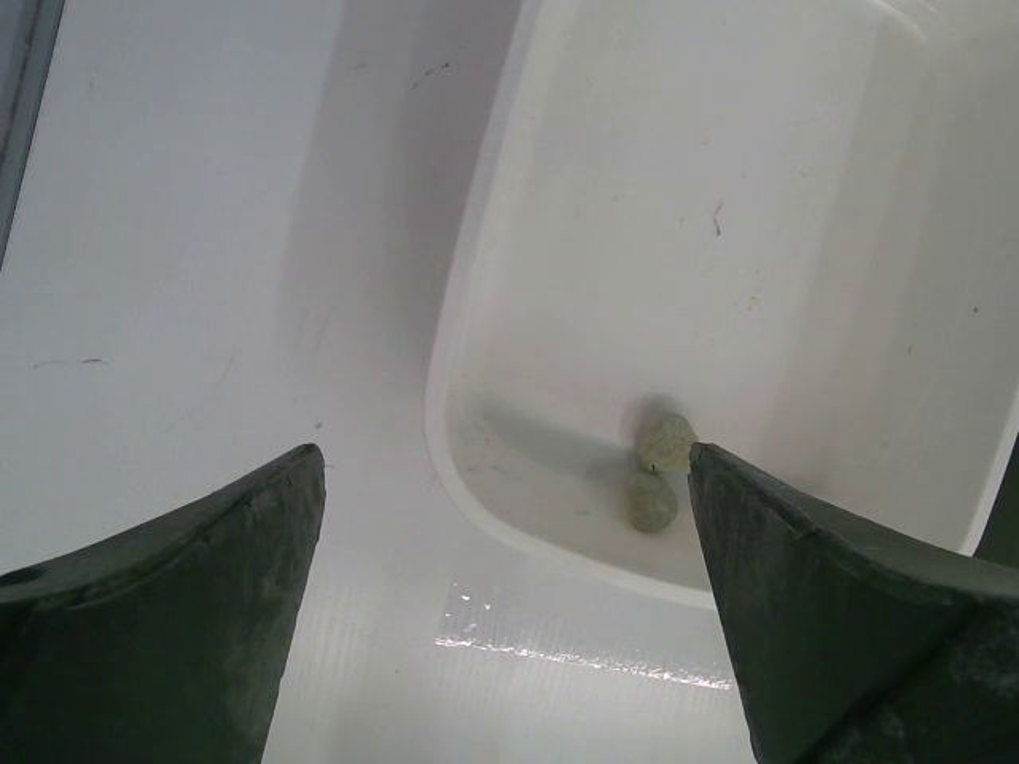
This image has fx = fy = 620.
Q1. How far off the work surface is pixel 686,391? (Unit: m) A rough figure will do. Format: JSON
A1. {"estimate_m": 0.00}

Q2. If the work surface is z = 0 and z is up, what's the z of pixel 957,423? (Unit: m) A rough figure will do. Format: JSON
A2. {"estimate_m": 0.06}

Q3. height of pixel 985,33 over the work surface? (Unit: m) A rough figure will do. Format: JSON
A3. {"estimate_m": 0.03}

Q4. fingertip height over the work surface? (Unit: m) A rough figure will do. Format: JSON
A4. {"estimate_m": 0.18}

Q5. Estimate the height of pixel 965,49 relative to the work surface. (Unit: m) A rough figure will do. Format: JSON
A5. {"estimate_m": 0.02}

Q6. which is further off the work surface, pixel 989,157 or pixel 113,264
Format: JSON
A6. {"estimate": "pixel 989,157"}

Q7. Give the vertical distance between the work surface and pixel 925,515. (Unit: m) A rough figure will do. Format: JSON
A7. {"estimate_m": 0.06}

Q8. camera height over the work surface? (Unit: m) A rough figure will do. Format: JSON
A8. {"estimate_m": 0.33}

